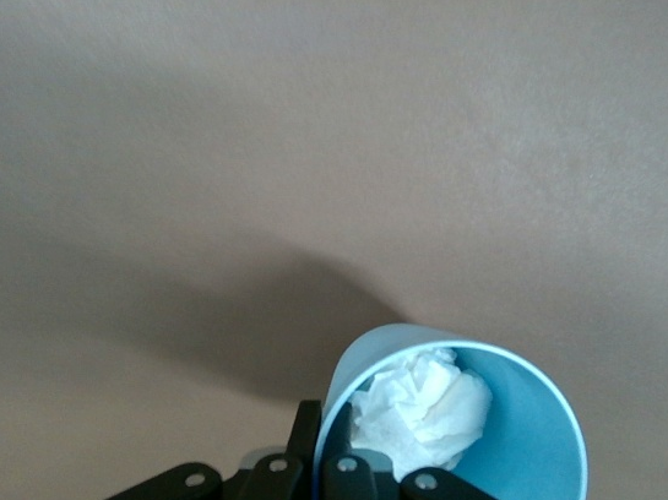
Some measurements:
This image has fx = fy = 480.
Question: Where in the image do you see a crumpled white paper, and how far from the camera (in centimetres)? (Use 'missing' if it's out of view.)
Answer: (423, 408), 17.0 centimeters

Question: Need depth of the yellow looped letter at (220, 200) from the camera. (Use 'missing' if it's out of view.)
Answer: missing

Question: At which pixel can you see the tape, and how far away, in centimetres? (Use 'missing' if it's out of view.)
Answer: missing

Question: what is distance of pixel (38, 4) to the camera
Answer: 17.8 centimeters

